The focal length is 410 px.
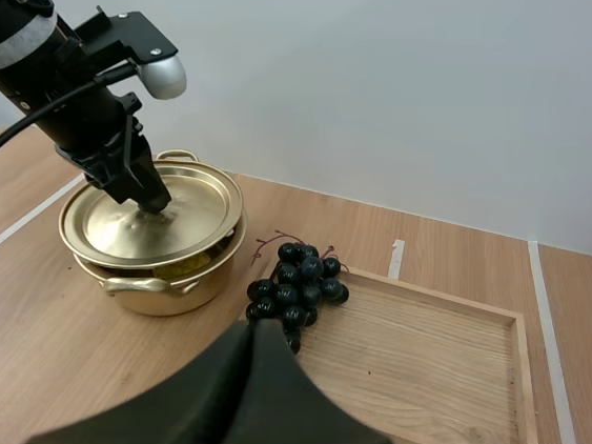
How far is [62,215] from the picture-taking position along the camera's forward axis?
368 mm

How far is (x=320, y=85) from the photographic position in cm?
48.0

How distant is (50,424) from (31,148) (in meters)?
0.464

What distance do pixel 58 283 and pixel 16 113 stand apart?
0.403m

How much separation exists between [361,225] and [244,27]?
0.275 m

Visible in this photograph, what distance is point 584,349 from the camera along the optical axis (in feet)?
1.300

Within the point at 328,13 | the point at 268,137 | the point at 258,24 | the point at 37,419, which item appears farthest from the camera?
the point at 268,137

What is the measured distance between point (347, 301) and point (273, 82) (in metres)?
0.274

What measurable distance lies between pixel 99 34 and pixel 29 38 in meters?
0.051

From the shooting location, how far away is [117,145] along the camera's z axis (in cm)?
28.9

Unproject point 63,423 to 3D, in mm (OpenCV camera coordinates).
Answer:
(-186, 162, 324)

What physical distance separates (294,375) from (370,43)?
421mm

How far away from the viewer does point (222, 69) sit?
0.507 m

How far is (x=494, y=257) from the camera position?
49.4 centimetres

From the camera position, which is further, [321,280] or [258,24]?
[258,24]

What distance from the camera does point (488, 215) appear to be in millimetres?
516

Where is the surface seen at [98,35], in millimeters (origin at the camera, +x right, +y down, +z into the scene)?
(-132, -125, 273)

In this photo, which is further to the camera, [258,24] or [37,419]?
[258,24]

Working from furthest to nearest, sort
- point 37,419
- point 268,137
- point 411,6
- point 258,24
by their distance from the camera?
point 268,137 → point 258,24 → point 411,6 → point 37,419

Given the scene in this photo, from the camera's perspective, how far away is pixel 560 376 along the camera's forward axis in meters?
0.373

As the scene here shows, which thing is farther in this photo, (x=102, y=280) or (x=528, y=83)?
(x=528, y=83)

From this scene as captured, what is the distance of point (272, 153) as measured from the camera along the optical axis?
56.4cm

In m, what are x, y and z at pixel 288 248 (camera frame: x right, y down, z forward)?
(-0.007, 0.027, 0.413)
